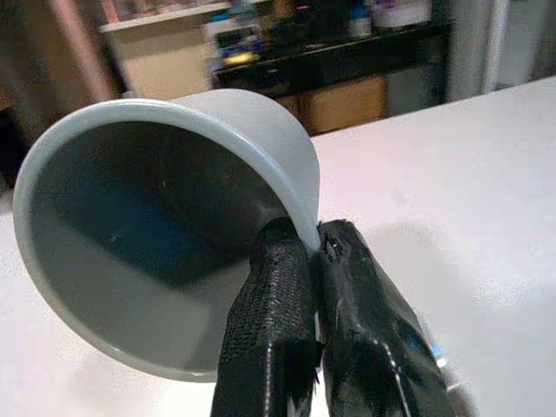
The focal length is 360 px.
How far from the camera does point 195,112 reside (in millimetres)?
73

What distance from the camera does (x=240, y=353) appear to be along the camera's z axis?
6.0 cm

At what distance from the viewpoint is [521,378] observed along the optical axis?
0.22 metres

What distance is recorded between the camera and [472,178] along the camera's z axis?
0.43 meters

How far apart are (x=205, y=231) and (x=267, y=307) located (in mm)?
103

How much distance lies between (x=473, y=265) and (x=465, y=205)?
100 millimetres

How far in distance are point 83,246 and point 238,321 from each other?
0.07m

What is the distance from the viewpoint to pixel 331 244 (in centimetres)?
7.9

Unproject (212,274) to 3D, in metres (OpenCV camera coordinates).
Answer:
(-0.028, 0.027, 0.146)

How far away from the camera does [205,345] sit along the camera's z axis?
0.11 m

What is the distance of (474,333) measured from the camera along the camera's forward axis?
0.835ft

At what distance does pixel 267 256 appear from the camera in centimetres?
7.4

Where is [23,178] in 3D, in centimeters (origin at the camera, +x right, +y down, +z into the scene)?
(-5.8, -0.7, 7.9)

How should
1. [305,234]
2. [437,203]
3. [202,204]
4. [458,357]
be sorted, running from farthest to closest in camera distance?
[437,203], [458,357], [202,204], [305,234]

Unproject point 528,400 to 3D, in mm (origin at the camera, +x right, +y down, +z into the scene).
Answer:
(148, 115, 212)

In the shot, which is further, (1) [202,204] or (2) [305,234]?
(1) [202,204]

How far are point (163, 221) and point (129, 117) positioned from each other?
7.9cm

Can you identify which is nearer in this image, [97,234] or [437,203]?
[97,234]

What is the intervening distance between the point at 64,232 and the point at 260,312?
65 millimetres

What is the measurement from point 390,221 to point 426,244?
0.05 meters

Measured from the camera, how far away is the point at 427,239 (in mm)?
351

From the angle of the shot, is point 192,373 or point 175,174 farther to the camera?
point 175,174

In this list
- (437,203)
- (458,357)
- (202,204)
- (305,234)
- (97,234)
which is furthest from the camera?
(437,203)
